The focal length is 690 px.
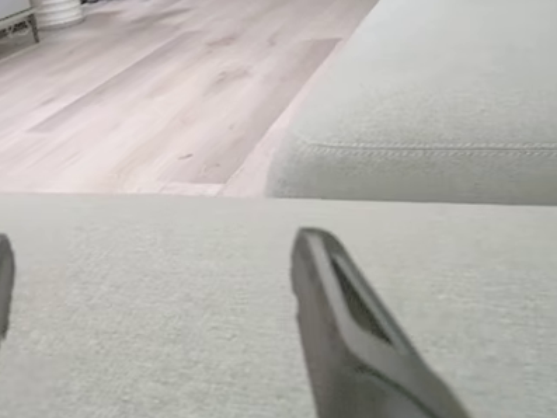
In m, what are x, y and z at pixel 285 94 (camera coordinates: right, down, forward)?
(0.014, -0.314, 1.939)

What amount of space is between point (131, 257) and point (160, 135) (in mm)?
1391

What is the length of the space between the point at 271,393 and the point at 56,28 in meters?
3.497

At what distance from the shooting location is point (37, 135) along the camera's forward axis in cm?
186.8

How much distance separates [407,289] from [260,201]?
0.163m

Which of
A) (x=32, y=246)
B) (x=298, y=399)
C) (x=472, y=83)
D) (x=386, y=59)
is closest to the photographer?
(x=298, y=399)

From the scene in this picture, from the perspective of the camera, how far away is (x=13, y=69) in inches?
105.23

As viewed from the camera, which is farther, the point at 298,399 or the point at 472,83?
the point at 472,83

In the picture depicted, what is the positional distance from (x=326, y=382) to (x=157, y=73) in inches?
92.52

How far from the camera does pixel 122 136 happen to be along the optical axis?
1770 mm

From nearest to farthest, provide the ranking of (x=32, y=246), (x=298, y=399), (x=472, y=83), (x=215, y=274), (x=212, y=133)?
(x=298, y=399)
(x=215, y=274)
(x=32, y=246)
(x=472, y=83)
(x=212, y=133)

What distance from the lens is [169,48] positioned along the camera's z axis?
8.761 ft

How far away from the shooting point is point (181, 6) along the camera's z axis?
11.534ft

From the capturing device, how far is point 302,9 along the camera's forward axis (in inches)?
121.70

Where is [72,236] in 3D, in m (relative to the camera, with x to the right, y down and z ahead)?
(-0.135, 0.018, 0.440)

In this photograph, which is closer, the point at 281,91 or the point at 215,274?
the point at 215,274

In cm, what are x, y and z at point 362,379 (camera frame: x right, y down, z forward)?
(0.9, 2.0, 8.3)

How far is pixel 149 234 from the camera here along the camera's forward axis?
436mm

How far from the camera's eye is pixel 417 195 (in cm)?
64.5

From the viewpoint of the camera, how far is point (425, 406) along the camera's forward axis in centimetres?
7.8

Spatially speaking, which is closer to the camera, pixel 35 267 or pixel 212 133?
pixel 35 267

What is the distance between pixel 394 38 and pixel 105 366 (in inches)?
27.16
